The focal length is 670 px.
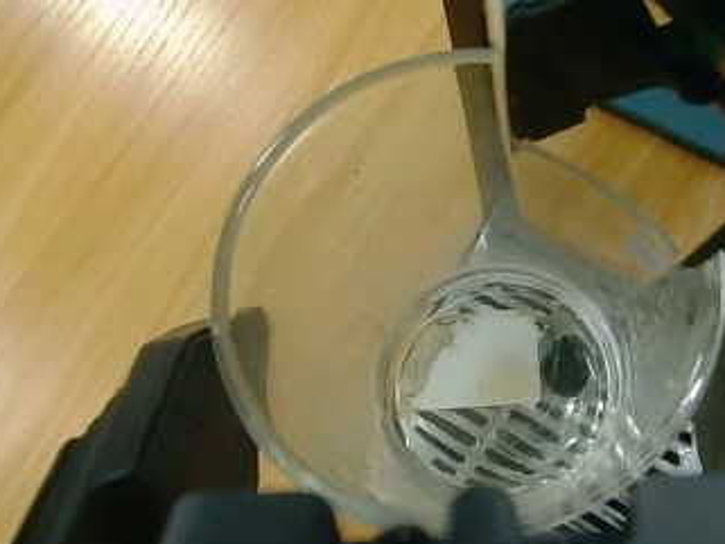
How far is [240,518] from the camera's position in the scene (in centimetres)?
5.6

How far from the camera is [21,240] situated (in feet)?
0.80

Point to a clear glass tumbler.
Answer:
[466, 355]

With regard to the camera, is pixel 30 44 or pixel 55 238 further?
pixel 30 44

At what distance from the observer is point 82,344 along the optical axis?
0.23 meters

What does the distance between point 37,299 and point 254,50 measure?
0.356 ft

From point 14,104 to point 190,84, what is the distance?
0.208 feet

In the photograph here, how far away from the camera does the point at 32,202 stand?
0.25m

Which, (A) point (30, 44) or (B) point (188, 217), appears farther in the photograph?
(A) point (30, 44)

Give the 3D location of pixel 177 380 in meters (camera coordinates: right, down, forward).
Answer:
(-0.026, 0.015, 0.098)

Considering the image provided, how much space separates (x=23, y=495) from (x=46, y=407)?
0.089 feet

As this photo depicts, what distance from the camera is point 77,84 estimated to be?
25.8 centimetres

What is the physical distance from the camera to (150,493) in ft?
0.28

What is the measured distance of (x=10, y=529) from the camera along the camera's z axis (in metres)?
0.21

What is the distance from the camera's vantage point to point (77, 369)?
22.4 centimetres

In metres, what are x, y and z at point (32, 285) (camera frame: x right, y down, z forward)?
(-0.105, 0.005, 0.237)

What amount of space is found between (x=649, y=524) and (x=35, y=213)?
0.24 m
